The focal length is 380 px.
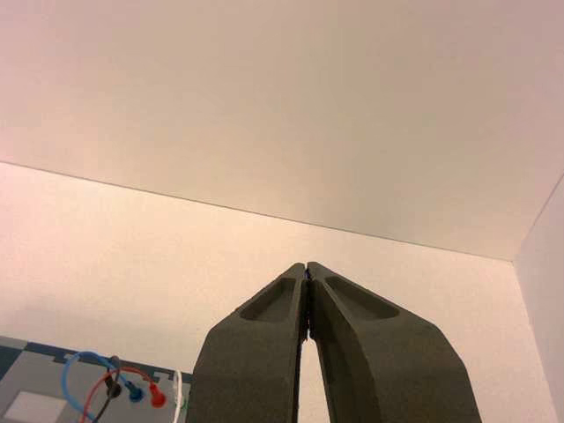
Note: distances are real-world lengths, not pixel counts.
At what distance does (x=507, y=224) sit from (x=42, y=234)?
75.9 cm

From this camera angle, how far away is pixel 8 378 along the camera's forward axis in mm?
371

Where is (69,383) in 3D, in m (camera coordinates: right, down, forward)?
(-0.211, 0.171, 0.370)

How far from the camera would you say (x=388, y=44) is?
46.9 cm

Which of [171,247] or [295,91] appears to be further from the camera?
[171,247]

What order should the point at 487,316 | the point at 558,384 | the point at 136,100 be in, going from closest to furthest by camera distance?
the point at 558,384 → the point at 487,316 → the point at 136,100

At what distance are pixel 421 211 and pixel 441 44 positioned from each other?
258 mm

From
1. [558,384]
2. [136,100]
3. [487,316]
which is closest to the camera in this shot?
[558,384]

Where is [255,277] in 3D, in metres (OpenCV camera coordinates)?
(-0.041, 0.102, 0.583)

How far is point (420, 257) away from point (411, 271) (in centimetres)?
3.7

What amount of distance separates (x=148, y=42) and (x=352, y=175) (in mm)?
364

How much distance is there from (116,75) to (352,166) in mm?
398

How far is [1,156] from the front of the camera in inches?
30.26

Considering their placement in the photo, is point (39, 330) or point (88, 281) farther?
point (88, 281)

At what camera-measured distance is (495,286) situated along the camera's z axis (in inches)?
22.98

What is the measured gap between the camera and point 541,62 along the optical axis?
0.441 meters

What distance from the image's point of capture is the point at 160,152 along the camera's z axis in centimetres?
66.3

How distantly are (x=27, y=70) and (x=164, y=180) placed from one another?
0.282m

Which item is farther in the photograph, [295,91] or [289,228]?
[289,228]

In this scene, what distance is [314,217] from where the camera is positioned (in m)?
0.667

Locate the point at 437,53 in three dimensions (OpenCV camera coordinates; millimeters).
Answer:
(194, -197, 462)

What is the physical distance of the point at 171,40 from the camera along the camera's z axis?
534 mm

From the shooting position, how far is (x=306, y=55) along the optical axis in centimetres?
50.2
